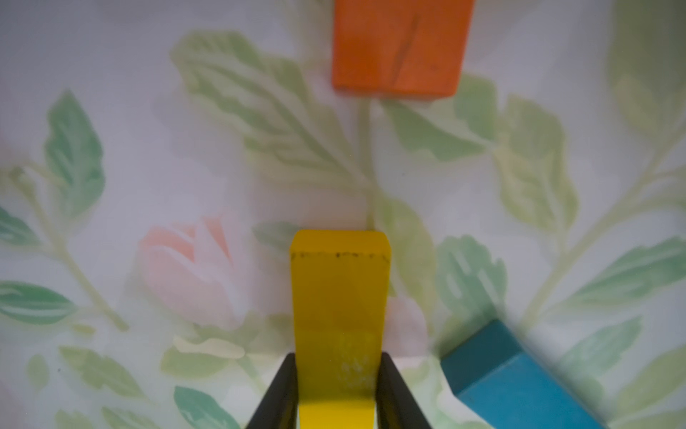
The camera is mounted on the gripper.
| vertical error from the gripper's centerline to the orange block at (x=399, y=48), wrist view | 9.6 cm up. |
| lateral correction for the orange block at (x=399, y=48) | Right. |
